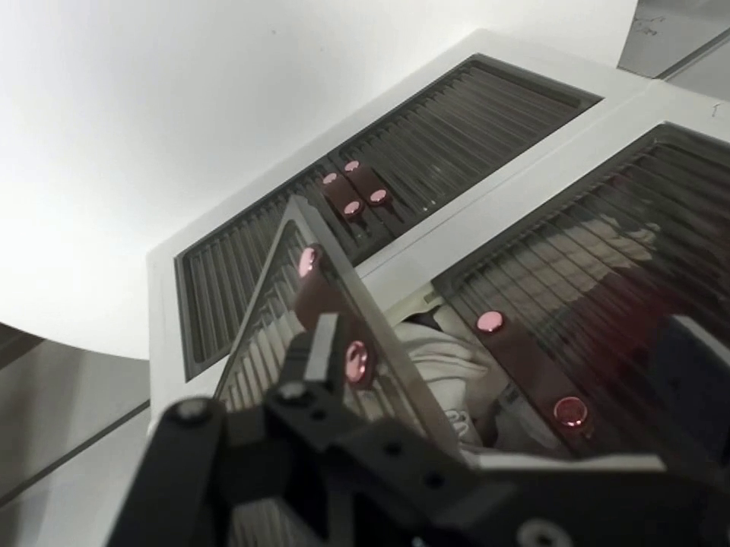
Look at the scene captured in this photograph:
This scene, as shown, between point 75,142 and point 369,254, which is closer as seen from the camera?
point 369,254

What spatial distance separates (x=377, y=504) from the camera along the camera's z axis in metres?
0.090

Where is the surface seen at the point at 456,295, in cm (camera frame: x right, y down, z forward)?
(6.1, 1.5, 36.9)

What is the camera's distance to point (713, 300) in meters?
0.283

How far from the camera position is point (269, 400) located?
0.115 meters

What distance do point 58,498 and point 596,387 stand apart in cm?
94.4

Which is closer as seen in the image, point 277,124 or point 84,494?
point 277,124

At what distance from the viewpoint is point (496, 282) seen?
364 mm

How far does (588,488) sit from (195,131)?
0.587 metres

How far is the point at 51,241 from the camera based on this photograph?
0.612 meters

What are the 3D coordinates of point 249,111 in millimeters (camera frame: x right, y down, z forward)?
(-124, -176, 611)

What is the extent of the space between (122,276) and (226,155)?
7.31 inches

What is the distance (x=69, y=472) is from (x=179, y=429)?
1018 millimetres

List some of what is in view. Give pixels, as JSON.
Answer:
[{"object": "brown handle", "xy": [316, 296]}, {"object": "ajar door", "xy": [267, 334]}]

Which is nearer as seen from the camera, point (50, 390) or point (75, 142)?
point (75, 142)

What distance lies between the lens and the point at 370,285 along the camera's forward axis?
42.0 centimetres

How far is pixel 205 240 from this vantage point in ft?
1.987

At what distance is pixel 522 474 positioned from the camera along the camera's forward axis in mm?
93
